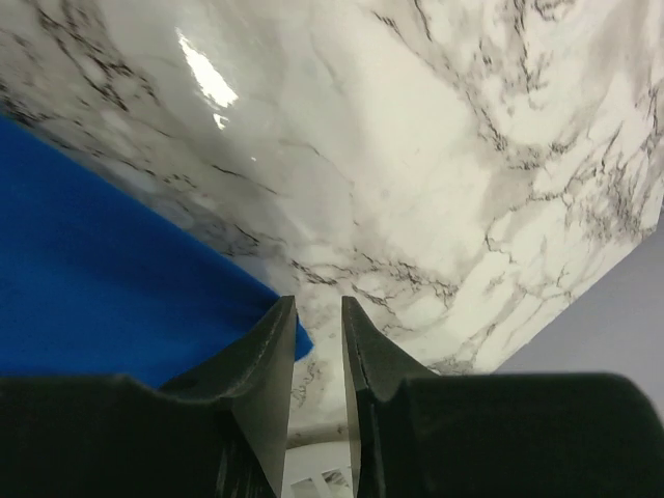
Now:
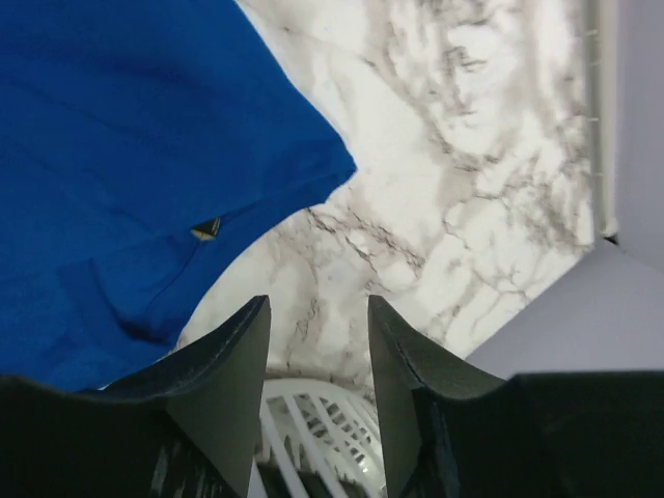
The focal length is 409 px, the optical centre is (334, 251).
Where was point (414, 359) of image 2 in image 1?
on the gripper
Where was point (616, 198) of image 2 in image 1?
out of view
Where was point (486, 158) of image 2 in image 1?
[551, 148]
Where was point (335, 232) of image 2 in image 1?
[337, 283]
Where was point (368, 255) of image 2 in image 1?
[384, 299]
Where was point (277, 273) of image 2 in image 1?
hidden
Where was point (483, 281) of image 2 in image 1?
[526, 292]
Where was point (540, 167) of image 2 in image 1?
[616, 148]
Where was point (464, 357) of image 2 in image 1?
[492, 370]
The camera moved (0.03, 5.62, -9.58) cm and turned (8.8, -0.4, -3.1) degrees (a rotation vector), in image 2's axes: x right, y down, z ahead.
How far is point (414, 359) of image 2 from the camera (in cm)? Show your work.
Match in image 1: it moves with the camera, so can't triangulate
Depth ≈ 8.8 cm
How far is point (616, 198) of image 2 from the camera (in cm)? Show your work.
Match in image 1: out of view, so can't triangulate
Depth ≈ 43.9 cm
